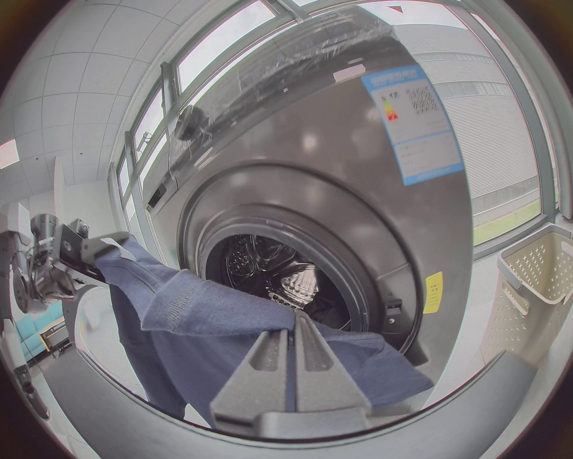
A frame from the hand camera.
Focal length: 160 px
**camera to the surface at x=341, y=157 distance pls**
5.1 in.

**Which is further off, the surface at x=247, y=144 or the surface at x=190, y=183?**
The surface at x=190, y=183.

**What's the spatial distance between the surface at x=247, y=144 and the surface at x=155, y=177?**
10.2 in.

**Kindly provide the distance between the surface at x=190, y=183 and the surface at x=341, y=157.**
8.9 in.

